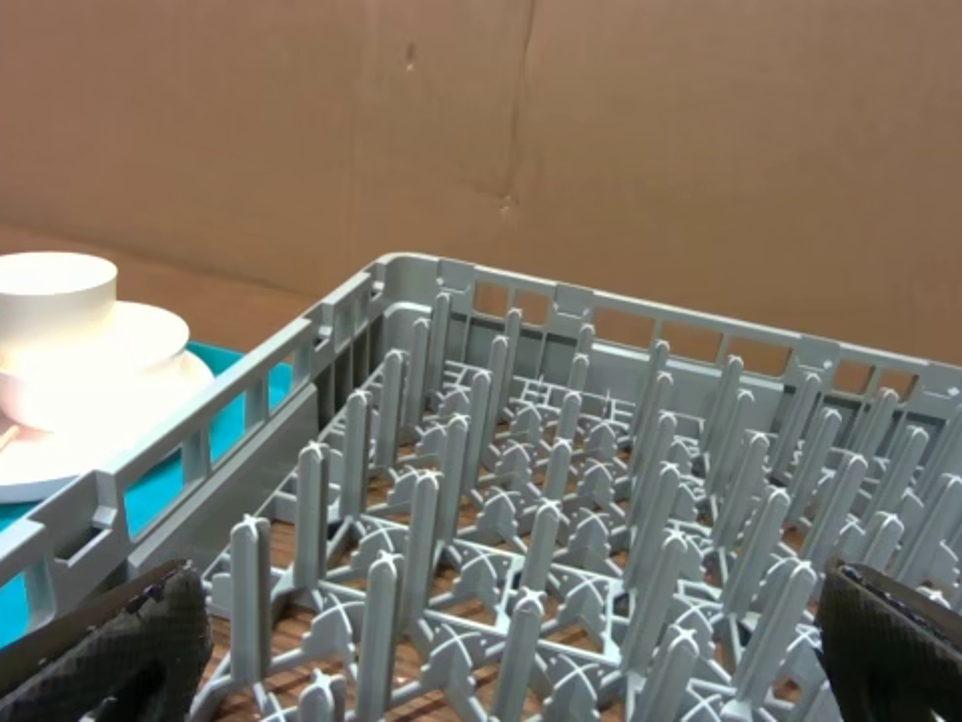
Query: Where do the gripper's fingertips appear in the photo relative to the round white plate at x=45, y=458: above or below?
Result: Below.
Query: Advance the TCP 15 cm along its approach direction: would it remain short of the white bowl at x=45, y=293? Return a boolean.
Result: True
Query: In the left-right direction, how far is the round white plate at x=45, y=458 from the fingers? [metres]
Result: Left 0.250 m.
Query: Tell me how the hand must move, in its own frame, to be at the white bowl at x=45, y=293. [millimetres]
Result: Left 266 mm / down 47 mm / forward 272 mm.
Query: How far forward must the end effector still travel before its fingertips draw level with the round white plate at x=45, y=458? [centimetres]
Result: 21.5 cm.
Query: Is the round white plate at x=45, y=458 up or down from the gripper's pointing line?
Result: Down.
